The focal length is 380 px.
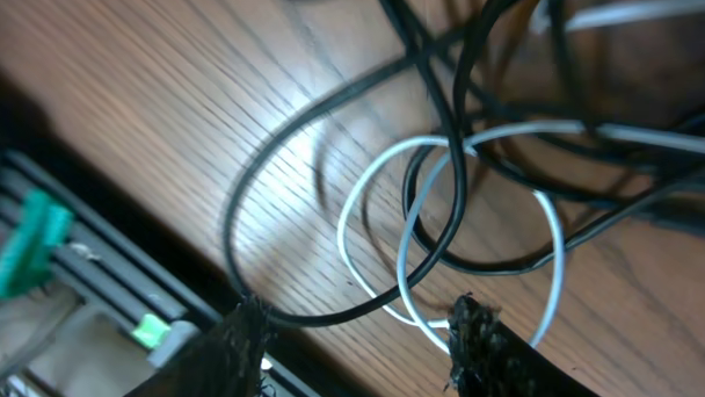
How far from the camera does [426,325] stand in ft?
0.61

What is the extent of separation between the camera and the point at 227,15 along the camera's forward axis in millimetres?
164

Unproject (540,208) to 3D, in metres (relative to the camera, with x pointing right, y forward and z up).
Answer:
(0.081, 0.161, -0.004)

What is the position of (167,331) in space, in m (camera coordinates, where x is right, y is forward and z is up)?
(-0.105, 0.212, -0.076)

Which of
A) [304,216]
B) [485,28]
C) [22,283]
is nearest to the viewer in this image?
[485,28]

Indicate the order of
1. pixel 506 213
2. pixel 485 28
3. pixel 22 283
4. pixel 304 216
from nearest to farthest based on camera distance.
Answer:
1. pixel 485 28
2. pixel 506 213
3. pixel 304 216
4. pixel 22 283

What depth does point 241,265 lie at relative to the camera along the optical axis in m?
0.21

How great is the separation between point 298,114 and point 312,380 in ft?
0.48

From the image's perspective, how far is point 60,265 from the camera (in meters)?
0.22

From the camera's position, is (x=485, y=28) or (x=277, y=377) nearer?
(x=485, y=28)

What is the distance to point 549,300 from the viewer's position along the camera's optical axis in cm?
17.5

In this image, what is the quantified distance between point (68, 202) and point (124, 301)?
6.3 centimetres

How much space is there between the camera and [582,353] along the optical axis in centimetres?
18.0

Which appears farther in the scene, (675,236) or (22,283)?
(22,283)

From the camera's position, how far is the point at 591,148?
0.486 feet

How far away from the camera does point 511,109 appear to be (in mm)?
151

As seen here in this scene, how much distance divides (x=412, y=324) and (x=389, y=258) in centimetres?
3.9

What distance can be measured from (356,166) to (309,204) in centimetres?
3.2

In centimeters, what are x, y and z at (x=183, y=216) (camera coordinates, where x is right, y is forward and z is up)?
(-9.5, 20.9, -1.0)

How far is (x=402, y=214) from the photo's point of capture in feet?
0.58

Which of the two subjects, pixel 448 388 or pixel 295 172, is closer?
pixel 295 172

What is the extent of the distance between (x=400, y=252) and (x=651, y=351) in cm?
12.3

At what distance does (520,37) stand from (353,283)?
0.443 ft
